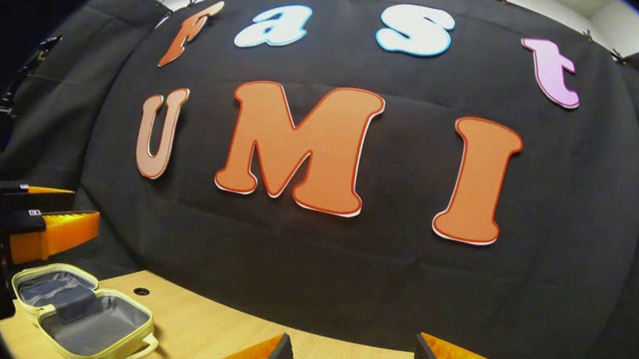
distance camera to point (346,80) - 56.0 centimetres
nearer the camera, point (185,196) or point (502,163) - Point (502,163)
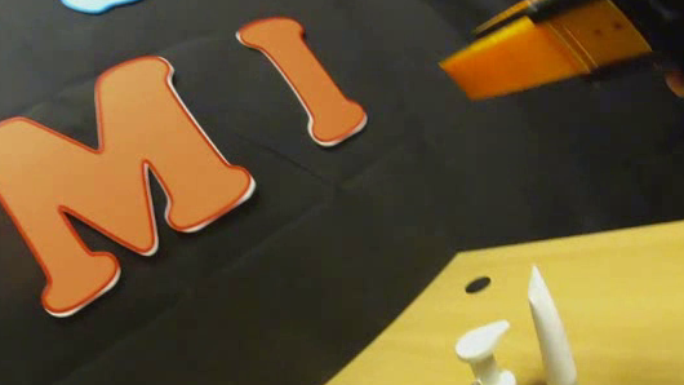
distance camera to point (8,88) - 24.4 centimetres
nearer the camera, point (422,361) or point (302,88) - Point (422,361)
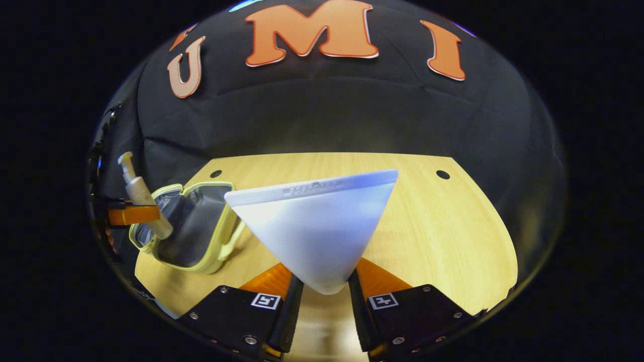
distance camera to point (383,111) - 42.1 centimetres
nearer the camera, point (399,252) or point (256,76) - Point (399,252)
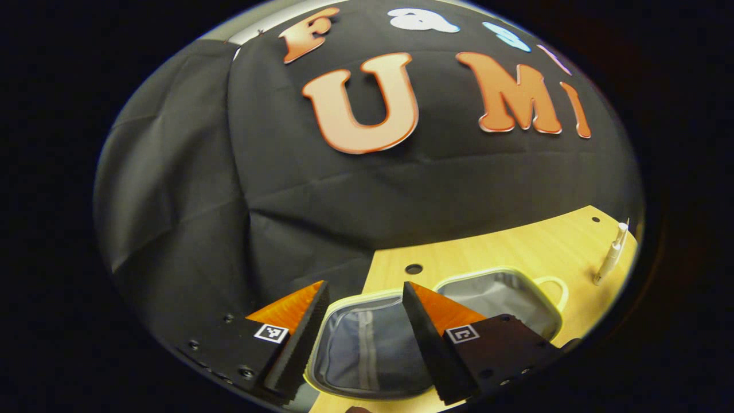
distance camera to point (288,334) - 6.3 centimetres
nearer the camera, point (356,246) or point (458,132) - Point (458,132)
